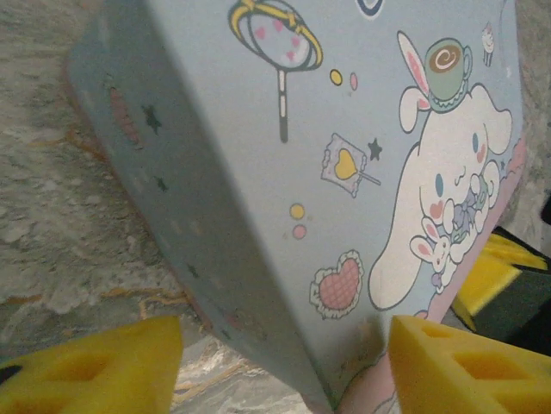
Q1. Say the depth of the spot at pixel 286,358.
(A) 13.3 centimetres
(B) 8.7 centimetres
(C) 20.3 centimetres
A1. B

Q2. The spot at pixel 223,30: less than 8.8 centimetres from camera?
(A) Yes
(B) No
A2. A

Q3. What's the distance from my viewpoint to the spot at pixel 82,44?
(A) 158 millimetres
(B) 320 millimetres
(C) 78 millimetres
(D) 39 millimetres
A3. C

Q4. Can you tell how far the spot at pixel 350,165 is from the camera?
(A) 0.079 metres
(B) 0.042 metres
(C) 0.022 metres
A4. A

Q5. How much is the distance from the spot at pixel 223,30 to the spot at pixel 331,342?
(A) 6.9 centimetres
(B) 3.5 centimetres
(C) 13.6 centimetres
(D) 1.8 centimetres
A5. A

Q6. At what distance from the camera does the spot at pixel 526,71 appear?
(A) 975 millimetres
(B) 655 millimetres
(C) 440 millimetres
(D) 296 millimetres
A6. C

